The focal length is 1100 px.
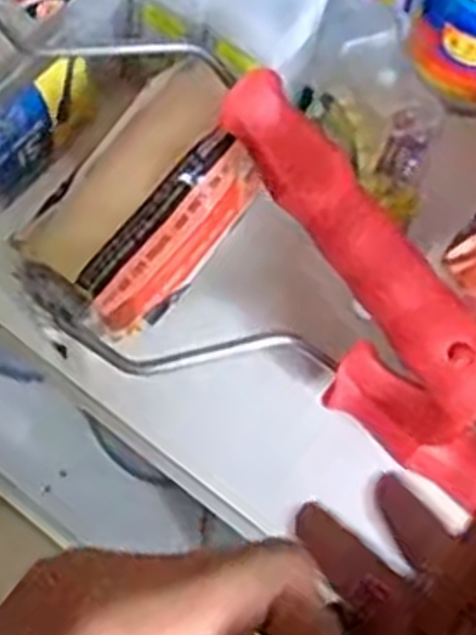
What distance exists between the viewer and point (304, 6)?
0.421 metres

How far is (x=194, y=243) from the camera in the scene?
43.0 centimetres

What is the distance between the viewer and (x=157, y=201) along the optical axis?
1.371 feet

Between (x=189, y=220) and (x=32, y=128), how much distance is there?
0.282 ft

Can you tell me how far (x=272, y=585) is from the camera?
0.240 meters

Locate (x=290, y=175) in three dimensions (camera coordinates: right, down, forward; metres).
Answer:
(0.018, -0.051, 0.396)

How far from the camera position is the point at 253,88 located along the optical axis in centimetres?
38.6

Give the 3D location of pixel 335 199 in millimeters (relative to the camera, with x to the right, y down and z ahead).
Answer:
(34, -42, 396)

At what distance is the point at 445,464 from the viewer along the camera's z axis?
407 millimetres

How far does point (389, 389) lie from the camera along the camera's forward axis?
411 mm

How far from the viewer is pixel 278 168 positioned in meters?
0.396

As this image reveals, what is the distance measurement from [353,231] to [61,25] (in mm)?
148

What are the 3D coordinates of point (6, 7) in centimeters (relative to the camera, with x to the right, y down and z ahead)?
(-8.6, -11.5, 40.1)

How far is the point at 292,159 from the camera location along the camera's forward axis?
0.394m
